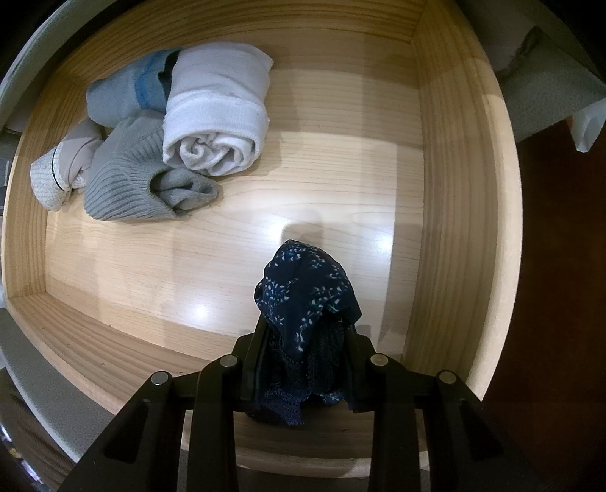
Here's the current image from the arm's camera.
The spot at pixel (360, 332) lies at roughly sixteen centimetres from the camera.
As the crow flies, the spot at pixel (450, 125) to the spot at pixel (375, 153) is six centimetres.
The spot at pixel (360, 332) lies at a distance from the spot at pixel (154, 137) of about twenty centimetres.
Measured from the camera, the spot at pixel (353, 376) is seven centimetres away.
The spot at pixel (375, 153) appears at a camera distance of fifteen centimetres.
